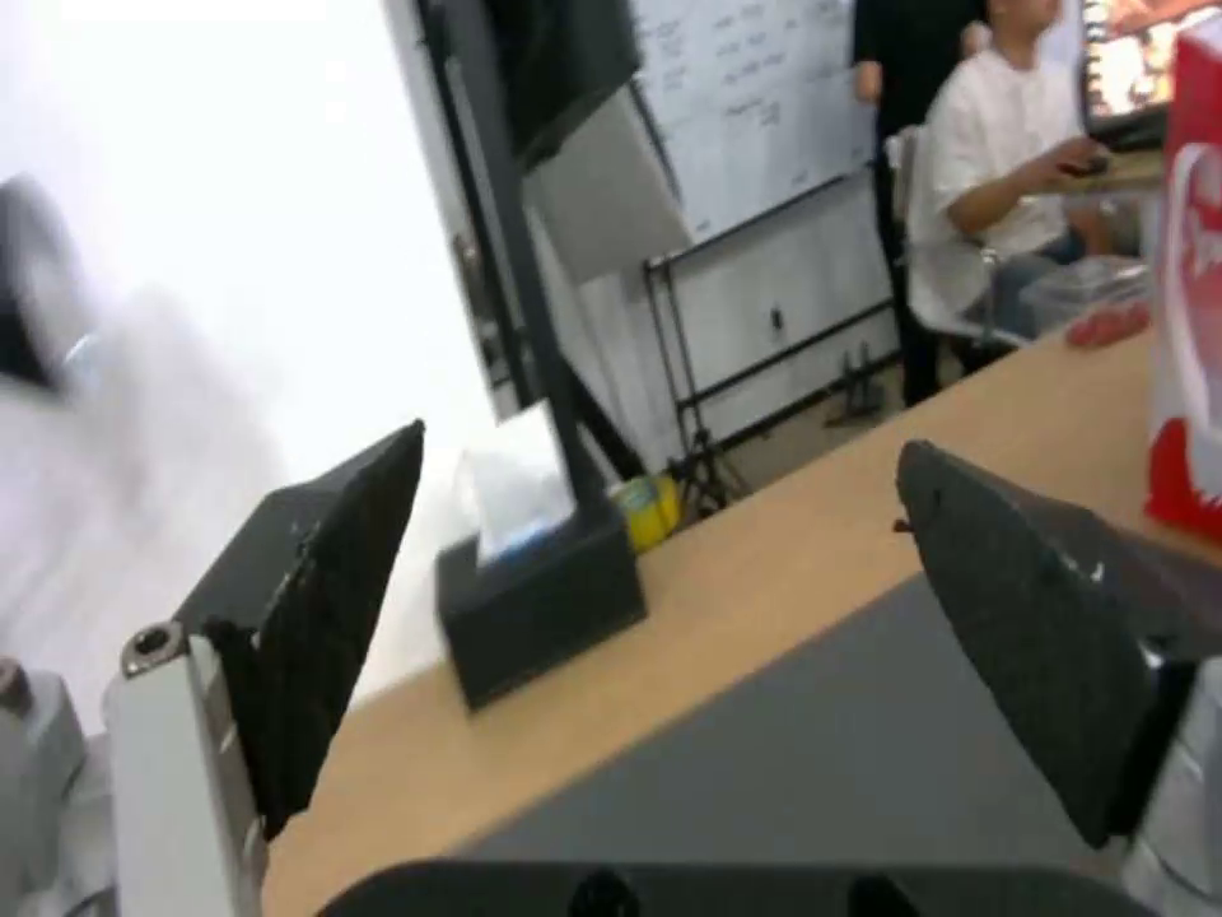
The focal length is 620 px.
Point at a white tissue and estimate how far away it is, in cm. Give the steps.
Position in the image: (516, 485)
Edge pixels: (462, 496), (566, 468)
Size in pixels = sqrt((566 - 462)^2 + (496 - 468)^2) = 108 px
Real size ≈ 11.0 cm
Depth = focal length * real size / size in pixels = 620 * 11.0 / 108 = 63.1 cm
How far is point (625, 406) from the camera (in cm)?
308.5
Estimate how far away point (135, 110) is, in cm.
57.4
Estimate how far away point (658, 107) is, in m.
2.76
